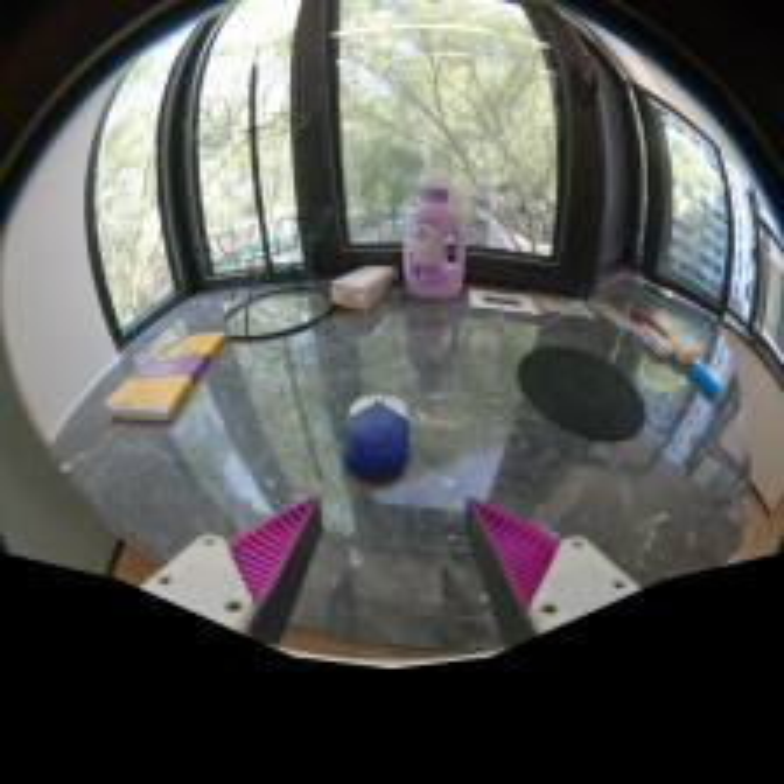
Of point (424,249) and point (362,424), point (362,424) is lower.
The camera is 24.0 centimetres above the work surface.
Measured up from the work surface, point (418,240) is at 13.1 centimetres.
